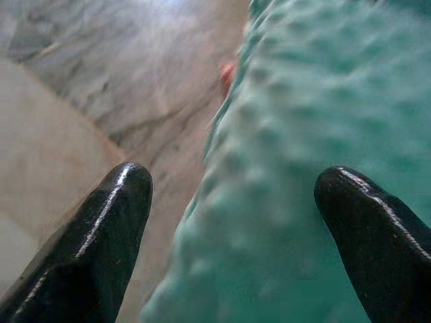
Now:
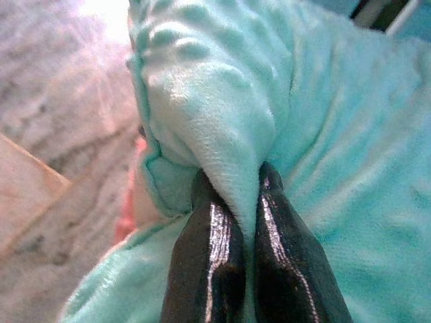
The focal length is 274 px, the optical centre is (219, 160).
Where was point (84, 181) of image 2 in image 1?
[139, 156]
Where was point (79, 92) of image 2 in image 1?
[137, 73]
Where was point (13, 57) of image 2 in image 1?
[82, 37]
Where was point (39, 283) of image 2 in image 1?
hidden
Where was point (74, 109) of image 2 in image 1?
[132, 89]
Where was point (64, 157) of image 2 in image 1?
[122, 133]
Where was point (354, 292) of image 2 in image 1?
out of view
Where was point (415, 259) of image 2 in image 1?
out of view
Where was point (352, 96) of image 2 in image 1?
out of view
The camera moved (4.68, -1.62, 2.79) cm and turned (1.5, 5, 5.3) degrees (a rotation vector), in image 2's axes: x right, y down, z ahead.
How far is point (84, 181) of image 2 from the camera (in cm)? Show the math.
In image 1: (139, 156)
Lens distortion: small
With the camera's turn undone = (139, 156) rotated by (-1.5, -5, -5.3) degrees = (113, 172)
Parallax in x = 113 − 84 = 29 px
Pixels from centre = 113 − 219 = -106 px
Depth = (focal length × move right − pixels from centre × move ahead) ÷ parallax = (274 × 4.68 − (-106) × 2.79) ÷ 29 = (1282.32 − (-295.74)) ÷ 29 = 1578.06 ÷ 29 = 54.4 cm
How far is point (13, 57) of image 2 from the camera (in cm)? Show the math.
In image 1: (82, 37)
Lens distortion: small
With the camera's turn undone = (82, 37) rotated by (-1.5, -5, -5.3) degrees = (41, 54)
Parallax in x = 41 − 13 = 28 px
Pixels from centre = 41 − 219 = -178 px
Depth = (focal length × move right − pixels from centre × move ahead) ÷ parallax = (274 × 4.68 − (-178) × 2.79) ÷ 28 = (1282.32 − (-496.62)) ÷ 28 = 1778.94 ÷ 28 = 63.5 cm
